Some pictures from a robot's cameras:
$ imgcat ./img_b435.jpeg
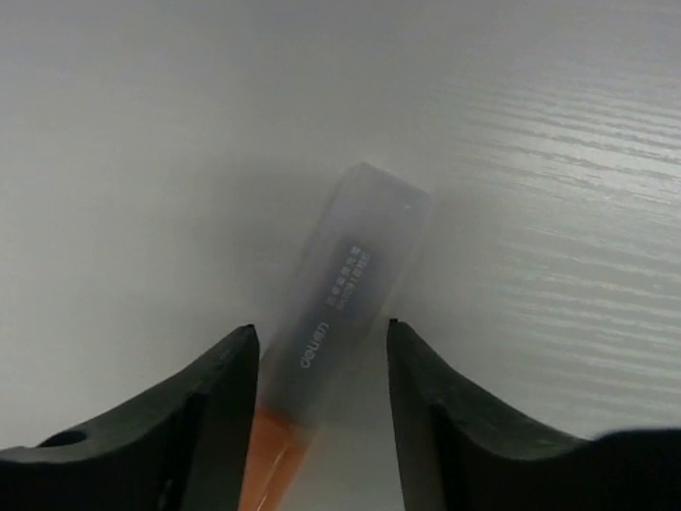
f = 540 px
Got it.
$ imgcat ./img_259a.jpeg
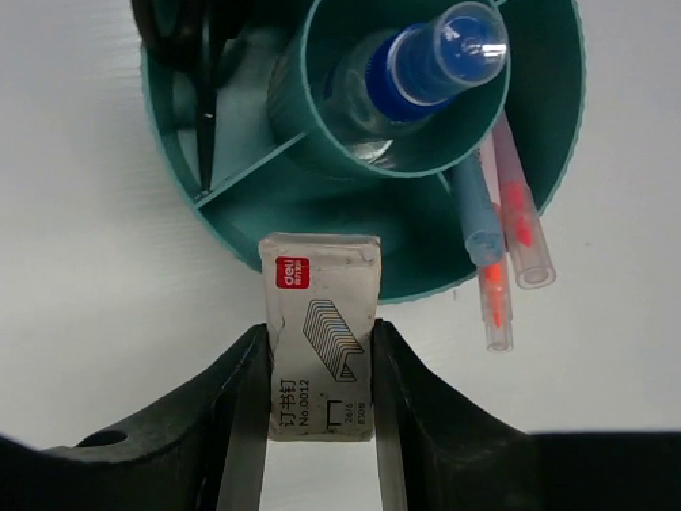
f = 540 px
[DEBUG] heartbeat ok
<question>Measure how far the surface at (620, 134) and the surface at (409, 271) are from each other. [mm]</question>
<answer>181 millimeters</answer>
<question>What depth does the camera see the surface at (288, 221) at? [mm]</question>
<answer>244 millimeters</answer>
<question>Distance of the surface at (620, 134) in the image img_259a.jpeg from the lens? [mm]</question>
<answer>306 millimeters</answer>
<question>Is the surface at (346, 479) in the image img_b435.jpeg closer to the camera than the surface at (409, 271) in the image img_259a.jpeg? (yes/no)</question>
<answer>yes</answer>
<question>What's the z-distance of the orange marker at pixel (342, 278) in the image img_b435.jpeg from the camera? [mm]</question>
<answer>148 millimeters</answer>
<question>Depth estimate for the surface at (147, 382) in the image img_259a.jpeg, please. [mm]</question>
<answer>265 millimeters</answer>
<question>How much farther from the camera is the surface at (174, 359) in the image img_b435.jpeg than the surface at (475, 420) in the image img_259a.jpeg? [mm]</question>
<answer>84 millimeters</answer>
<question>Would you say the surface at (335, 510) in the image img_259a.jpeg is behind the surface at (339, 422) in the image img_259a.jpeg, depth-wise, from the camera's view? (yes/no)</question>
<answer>yes</answer>
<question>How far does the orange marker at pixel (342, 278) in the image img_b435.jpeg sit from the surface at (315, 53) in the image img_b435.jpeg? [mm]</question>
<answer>61 millimeters</answer>
